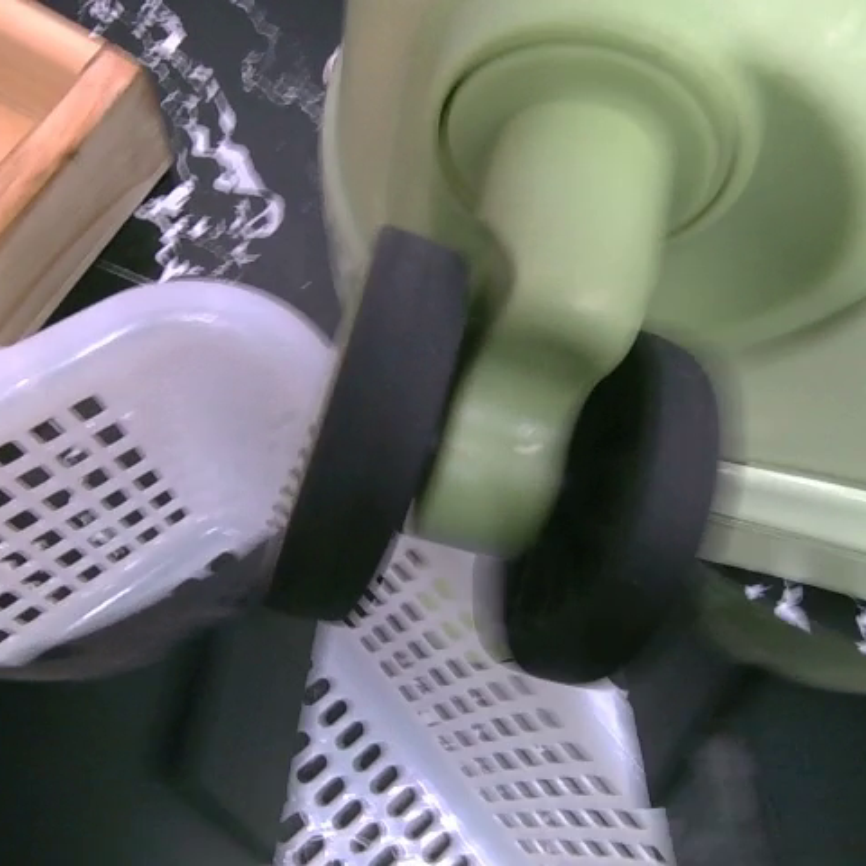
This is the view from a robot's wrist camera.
- Would you mind estimating how wide the caster wheel at <376, 442> is, in cm? Answer in JSON.
- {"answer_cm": 1.2}
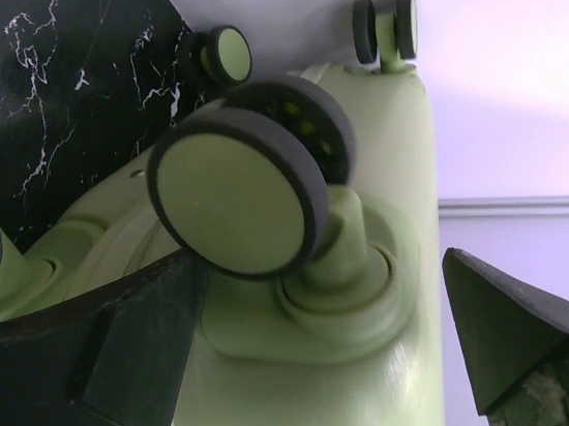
- Would you mind estimating how wide the wheel at <238, 190> is, in cm? Answer in JSON.
- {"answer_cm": 4.9}
